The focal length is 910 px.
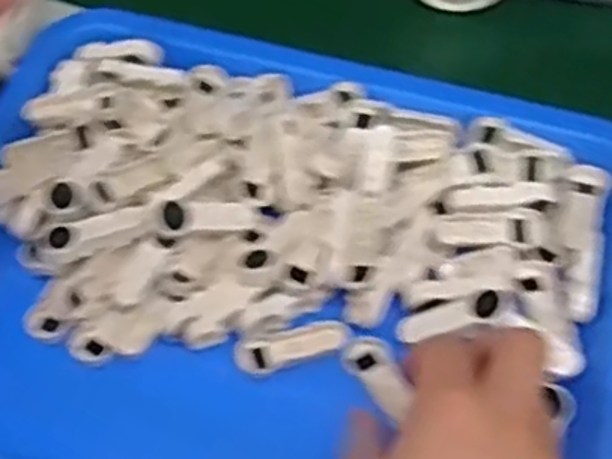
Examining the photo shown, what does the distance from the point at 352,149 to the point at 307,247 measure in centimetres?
6.0

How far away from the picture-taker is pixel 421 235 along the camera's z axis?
0.45 metres

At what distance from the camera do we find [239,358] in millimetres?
418

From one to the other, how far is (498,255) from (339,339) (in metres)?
0.09

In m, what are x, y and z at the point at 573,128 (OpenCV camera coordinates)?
(0.134, -0.051, 0.472)

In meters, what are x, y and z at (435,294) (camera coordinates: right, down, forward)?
(0.059, 0.030, 0.425)

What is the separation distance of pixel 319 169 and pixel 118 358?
0.13m

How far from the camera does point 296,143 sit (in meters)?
0.45

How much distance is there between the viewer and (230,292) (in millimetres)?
425

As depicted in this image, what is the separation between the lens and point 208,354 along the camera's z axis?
0.42 metres

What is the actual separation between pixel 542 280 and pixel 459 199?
55mm

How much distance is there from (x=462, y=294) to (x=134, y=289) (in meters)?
0.15

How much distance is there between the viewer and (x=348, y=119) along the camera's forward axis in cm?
47.0

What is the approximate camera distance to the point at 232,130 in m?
0.45

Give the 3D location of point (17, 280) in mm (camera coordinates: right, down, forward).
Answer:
(-142, 25, 437)

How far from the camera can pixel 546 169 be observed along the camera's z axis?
462 millimetres

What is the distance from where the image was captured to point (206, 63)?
0.49 metres

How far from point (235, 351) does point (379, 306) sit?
0.230 feet
